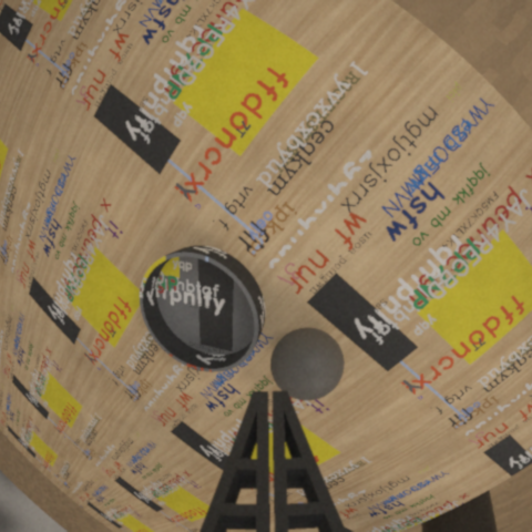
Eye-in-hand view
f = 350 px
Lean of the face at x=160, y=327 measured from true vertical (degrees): 4
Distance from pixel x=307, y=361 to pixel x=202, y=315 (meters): 0.084
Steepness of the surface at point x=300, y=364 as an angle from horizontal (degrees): 35
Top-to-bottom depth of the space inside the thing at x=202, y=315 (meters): 0.016
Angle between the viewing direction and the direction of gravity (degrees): 25
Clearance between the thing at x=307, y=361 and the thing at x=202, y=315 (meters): 0.011
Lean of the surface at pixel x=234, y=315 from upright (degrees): 90
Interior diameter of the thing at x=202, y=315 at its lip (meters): 0.077
